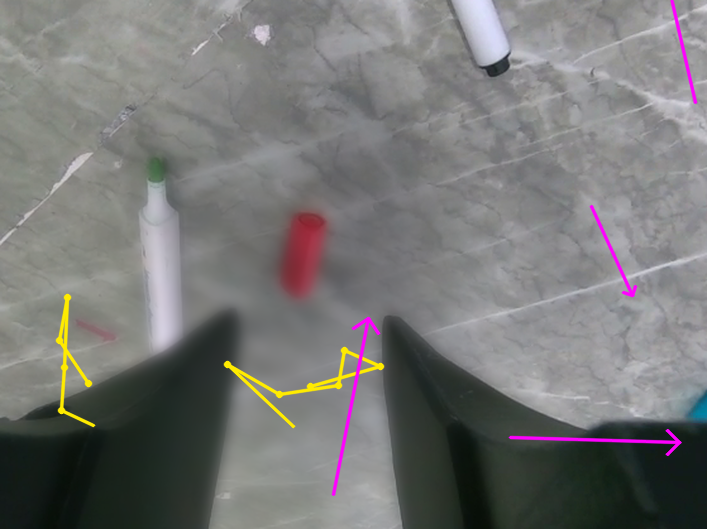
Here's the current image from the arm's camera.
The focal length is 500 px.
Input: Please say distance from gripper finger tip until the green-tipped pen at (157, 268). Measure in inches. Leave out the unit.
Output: 2.3
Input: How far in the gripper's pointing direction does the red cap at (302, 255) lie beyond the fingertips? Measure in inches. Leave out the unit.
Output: 1.3
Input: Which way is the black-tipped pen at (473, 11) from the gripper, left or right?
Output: right
